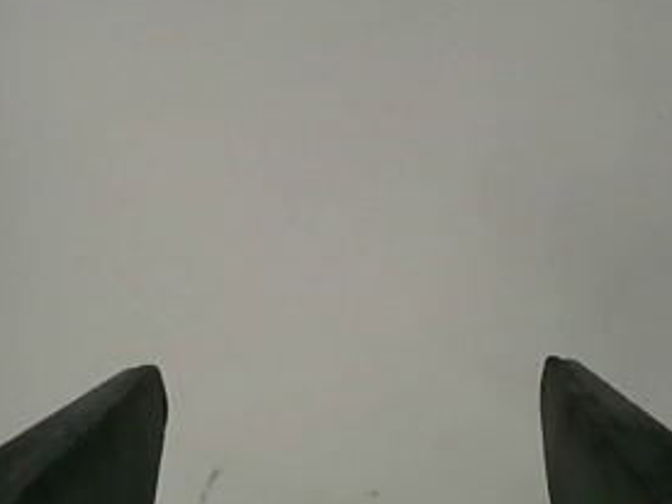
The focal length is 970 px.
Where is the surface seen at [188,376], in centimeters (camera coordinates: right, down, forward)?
(-4.7, 4.0, 31.5)

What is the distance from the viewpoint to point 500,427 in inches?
9.66

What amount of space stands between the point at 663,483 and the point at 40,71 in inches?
14.91

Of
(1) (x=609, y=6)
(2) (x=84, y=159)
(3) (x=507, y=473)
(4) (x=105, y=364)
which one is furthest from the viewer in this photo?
(2) (x=84, y=159)

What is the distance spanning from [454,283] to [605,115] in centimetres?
6.1

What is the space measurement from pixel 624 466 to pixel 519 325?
0.154 m

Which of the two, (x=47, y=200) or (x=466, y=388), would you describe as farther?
(x=47, y=200)

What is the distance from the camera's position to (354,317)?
0.929 ft

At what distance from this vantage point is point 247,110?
338mm

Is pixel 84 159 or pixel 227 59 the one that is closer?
pixel 227 59

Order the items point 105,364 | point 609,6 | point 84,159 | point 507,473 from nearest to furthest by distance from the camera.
point 507,473
point 609,6
point 105,364
point 84,159

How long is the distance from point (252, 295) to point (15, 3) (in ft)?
0.743

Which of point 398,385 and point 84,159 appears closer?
point 398,385

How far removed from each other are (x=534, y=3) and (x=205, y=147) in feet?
0.417

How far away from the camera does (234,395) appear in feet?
0.986

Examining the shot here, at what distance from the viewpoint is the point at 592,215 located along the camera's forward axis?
24.9 cm

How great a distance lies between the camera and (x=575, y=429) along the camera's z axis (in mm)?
123

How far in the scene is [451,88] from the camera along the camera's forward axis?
0.289 m

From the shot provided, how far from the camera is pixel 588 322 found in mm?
240

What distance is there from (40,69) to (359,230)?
200mm

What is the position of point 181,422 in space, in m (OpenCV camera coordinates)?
(-0.049, 0.055, 0.310)

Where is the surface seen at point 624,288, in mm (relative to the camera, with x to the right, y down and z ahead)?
(72, 9, 237)

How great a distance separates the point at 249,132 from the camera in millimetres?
333
